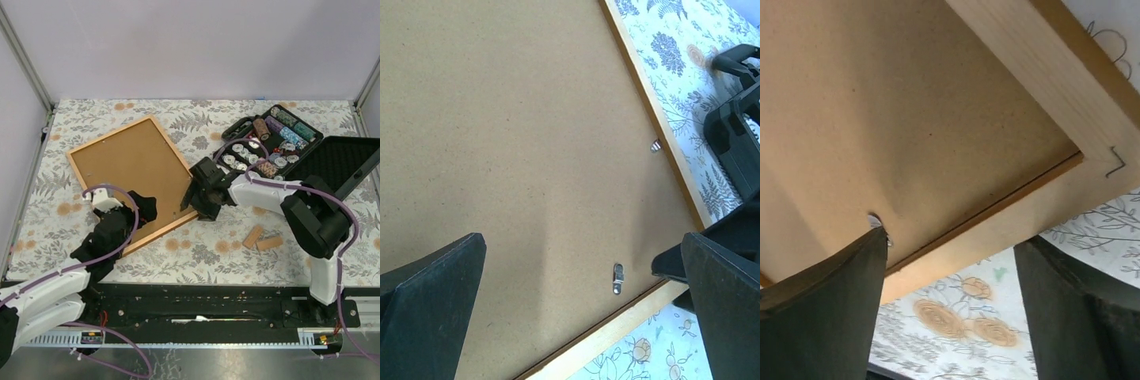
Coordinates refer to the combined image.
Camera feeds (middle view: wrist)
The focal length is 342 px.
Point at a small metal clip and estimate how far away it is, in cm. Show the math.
Position in the image: (617, 277)
Edge pixels: (618, 264), (618, 295)
Apparent span = 295 − 264 = 31 px
Real span ≈ 2.4 cm
Depth = focal length × real span ÷ apparent span = 342 × 2.4 ÷ 31 = 26.5 cm
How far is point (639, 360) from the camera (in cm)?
25.9
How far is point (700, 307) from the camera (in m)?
0.126
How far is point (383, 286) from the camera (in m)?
0.085
